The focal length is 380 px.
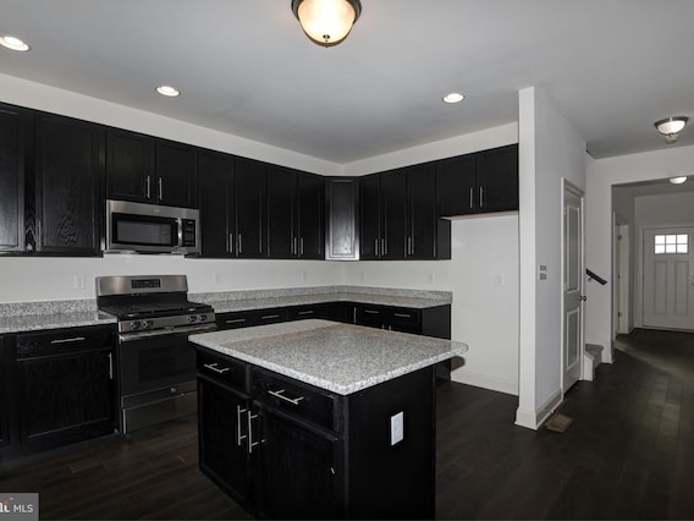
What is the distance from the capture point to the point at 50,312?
3.03 m

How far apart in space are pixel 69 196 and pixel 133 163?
0.57m

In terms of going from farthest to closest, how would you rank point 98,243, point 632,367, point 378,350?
point 632,367 → point 98,243 → point 378,350

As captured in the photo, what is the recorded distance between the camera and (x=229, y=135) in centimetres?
419

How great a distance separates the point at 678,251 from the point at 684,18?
6783 mm

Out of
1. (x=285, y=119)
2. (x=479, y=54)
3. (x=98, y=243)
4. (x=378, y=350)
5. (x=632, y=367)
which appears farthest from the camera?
(x=632, y=367)

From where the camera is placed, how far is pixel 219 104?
11.0ft

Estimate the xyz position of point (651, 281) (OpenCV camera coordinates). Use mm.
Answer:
(5975, 416, 7493)

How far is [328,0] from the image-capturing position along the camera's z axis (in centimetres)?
176

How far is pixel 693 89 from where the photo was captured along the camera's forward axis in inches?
120

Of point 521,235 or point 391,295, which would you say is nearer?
point 521,235

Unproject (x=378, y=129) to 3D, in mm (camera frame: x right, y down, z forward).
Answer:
(326, -1377, 3984)

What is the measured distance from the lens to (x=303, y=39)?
2.36m

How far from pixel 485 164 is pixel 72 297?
12.7 ft

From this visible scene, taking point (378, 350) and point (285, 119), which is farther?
point (285, 119)

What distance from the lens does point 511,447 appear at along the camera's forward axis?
2758 millimetres

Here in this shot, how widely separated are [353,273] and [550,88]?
128 inches

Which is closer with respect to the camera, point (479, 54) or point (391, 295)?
point (479, 54)

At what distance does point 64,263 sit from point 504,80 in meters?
3.80

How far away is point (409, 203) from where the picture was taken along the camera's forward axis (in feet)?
14.5

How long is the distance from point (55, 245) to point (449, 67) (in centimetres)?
318

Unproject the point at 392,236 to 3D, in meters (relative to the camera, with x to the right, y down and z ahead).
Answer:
(0.55, -0.29, 4.57)

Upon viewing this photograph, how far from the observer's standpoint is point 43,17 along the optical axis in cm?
213
